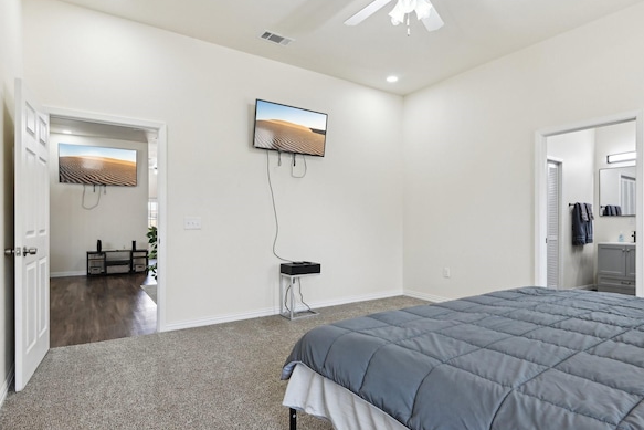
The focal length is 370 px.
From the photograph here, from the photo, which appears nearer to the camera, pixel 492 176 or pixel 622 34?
pixel 622 34

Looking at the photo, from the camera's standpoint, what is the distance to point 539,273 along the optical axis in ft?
12.4

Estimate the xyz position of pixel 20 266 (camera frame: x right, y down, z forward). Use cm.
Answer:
(-187, 32, 238)

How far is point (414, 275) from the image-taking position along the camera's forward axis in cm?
522

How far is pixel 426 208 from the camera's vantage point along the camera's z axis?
199 inches

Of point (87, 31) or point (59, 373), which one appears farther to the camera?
point (87, 31)

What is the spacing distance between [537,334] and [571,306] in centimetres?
65

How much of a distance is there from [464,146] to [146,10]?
3.66 m

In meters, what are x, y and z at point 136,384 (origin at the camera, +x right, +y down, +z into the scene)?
(-1.22, 1.12, 2.49)

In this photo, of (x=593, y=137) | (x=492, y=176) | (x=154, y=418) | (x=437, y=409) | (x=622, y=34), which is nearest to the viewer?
(x=437, y=409)

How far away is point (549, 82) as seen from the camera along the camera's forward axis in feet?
12.2

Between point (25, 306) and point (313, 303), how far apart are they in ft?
9.28

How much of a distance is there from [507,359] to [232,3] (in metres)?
3.36

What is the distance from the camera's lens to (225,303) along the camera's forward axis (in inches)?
158

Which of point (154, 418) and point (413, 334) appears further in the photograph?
point (154, 418)

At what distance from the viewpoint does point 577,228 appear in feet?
17.5

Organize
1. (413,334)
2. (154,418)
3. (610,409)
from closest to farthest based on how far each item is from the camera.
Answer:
(610,409), (413,334), (154,418)

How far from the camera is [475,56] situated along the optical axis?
4.16 meters

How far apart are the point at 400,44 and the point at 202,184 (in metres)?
2.53

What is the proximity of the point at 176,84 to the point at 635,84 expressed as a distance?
4.20m

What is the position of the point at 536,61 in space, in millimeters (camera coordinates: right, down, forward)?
(2232, -1596, 3825)

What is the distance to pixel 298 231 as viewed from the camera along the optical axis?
4.52m

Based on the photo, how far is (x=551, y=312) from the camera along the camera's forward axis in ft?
5.96
